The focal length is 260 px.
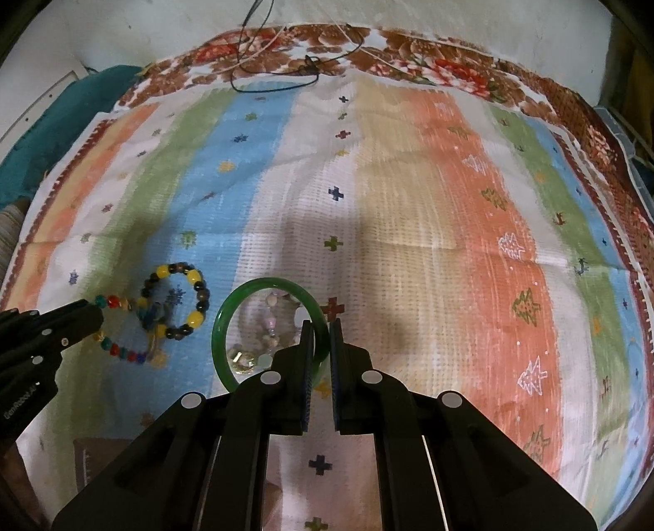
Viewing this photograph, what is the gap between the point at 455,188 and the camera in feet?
0.848

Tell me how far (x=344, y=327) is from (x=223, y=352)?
0.303ft

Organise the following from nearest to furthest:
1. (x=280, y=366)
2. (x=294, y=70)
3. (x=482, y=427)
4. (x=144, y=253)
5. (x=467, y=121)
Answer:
1. (x=482, y=427)
2. (x=280, y=366)
3. (x=144, y=253)
4. (x=467, y=121)
5. (x=294, y=70)

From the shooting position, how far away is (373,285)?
0.200m

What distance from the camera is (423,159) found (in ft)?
0.930

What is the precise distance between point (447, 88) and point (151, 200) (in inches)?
23.35

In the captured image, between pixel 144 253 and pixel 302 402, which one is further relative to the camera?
pixel 144 253

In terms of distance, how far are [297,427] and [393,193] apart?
0.768 ft

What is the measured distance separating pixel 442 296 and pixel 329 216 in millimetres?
122

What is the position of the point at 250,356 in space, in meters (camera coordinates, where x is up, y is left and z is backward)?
(-0.067, 0.057, -0.174)

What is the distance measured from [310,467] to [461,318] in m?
0.161

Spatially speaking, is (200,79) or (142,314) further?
(200,79)

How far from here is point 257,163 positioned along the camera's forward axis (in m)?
0.280

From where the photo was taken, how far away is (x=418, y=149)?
29.5 centimetres

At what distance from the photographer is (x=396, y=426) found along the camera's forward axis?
0.186 ft

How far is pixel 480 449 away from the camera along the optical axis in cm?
4.6

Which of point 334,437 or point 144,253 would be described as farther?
point 144,253

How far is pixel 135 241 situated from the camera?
0.232m

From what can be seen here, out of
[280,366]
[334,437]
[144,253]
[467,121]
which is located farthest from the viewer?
[467,121]

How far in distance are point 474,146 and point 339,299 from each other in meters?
0.318

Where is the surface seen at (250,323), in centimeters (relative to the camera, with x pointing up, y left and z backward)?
(-4.5, 5.9, -18.7)

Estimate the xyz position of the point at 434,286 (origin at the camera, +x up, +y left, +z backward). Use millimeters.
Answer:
(-17, -89, -199)

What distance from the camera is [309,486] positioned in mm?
126
